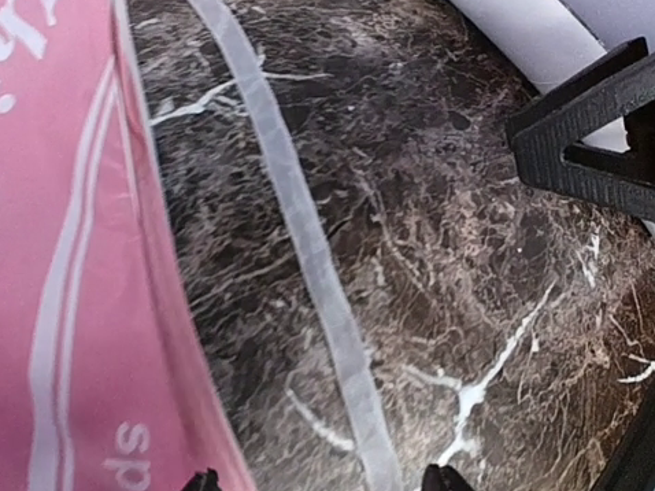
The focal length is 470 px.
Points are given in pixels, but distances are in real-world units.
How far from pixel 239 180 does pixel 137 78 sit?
82 mm

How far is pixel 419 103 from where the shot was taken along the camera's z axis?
297 millimetres

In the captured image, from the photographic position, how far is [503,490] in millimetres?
222

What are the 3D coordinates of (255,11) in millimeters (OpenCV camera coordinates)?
(-47, -155, 284)

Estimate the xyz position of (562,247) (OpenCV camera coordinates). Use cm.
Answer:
(16.0, 0.2, 29.3)

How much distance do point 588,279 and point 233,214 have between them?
0.239m

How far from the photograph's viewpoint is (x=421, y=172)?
0.276m

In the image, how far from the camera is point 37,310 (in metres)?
0.165

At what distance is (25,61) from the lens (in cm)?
20.0

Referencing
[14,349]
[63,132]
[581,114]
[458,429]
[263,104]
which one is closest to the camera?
[581,114]

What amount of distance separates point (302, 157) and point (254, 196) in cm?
3.7

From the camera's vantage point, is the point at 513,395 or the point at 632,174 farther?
the point at 513,395

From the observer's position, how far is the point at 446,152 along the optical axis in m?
0.288

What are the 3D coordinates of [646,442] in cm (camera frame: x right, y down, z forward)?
(22.7, 14.0, 26.2)

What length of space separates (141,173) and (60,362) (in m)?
0.097

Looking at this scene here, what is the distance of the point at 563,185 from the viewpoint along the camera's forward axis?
0.130 metres

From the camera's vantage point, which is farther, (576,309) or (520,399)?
(576,309)

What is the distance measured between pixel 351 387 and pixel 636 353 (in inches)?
8.84

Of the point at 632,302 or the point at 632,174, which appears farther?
the point at 632,302

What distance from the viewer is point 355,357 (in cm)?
22.2

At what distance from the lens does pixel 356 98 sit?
0.282 metres

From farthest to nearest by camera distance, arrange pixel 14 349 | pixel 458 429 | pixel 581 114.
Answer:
pixel 458 429 > pixel 14 349 > pixel 581 114

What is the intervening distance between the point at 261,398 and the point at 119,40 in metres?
0.203
